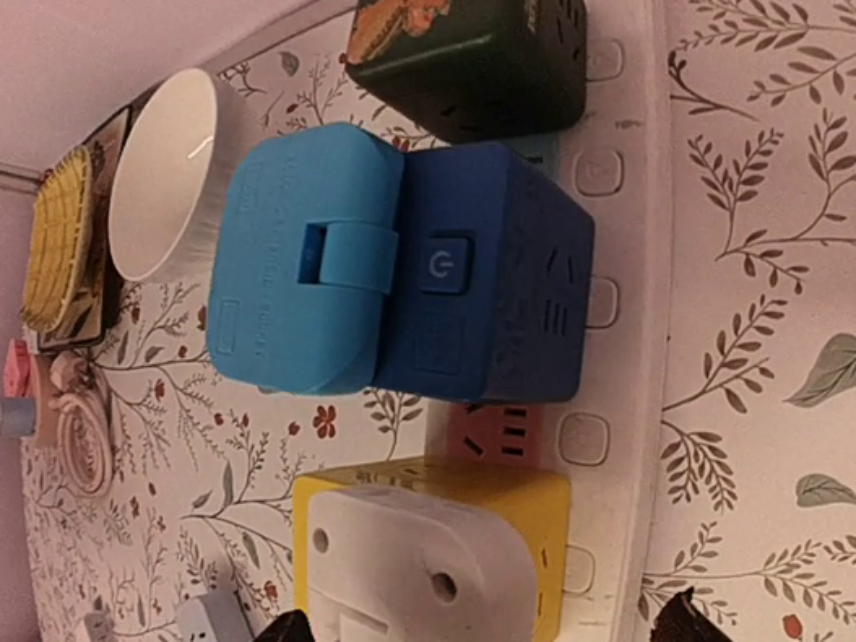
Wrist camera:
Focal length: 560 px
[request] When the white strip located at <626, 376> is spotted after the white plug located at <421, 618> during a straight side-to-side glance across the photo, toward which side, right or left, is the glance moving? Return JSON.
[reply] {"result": "right"}
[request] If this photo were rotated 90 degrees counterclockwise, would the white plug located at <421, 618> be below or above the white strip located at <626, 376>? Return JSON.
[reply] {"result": "below"}
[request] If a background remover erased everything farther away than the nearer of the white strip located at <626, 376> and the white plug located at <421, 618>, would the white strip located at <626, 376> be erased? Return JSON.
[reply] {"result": "yes"}
